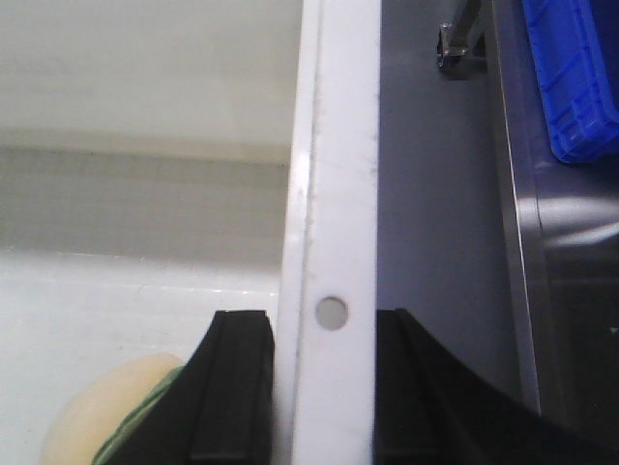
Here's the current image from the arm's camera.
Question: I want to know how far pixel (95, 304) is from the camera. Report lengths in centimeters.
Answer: about 31.7 centimeters

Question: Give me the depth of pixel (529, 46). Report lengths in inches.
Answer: about 34.5 inches

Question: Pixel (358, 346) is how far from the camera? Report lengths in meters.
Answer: about 0.088 meters

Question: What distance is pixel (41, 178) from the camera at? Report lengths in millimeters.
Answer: about 353 millimeters

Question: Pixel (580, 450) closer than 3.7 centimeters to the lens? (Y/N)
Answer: N

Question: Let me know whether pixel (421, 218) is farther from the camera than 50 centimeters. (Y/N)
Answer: Y

